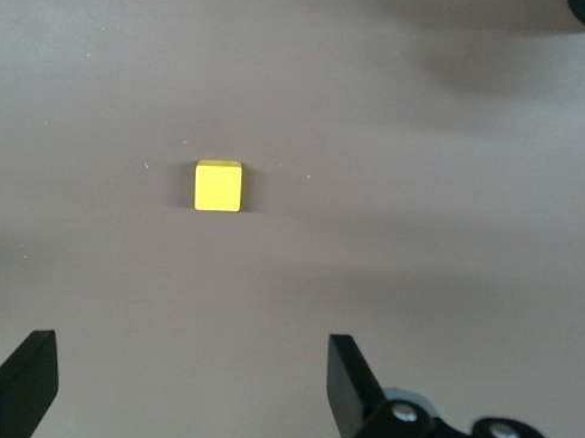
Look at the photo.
### How far ahead along the tool axis is the small bright yellow cube seen at [217, 178] from the TCP? Measure in cm. Tell me briefly.
I'd say 34cm.

### Verify: TCP axis passes within 5cm of the small bright yellow cube seen at [217, 178]. Yes or no?
yes

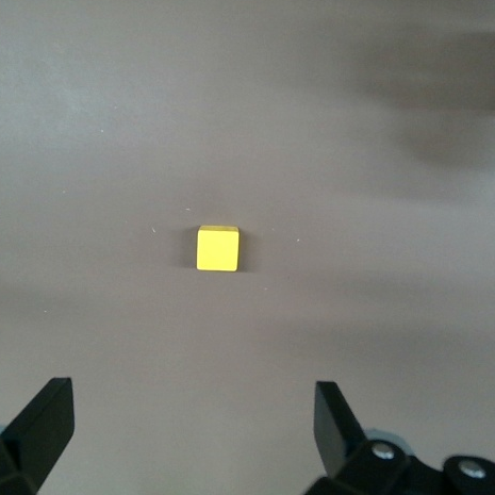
### How far ahead along the tool axis is the small bright yellow cube seen at [218, 240] from the TCP? Measure in cm. Tell me briefly.
I'd say 34cm.

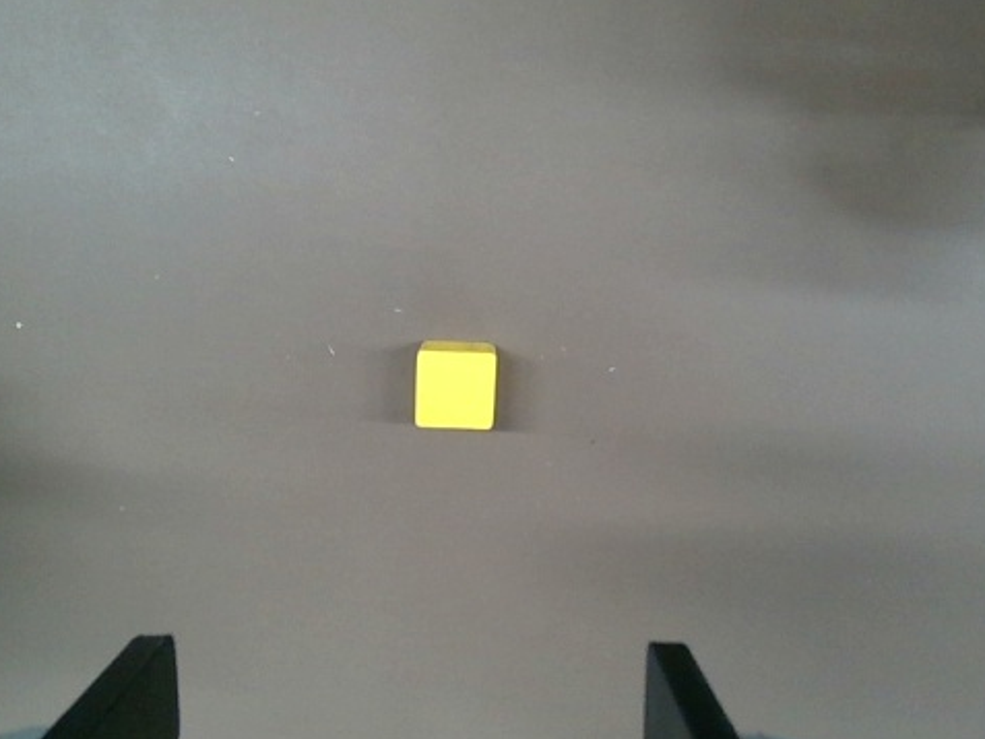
### How far ahead along the tool axis is the small bright yellow cube seen at [455, 372] from the TCP? Measure in cm. Tell me briefly.
I'd say 34cm.

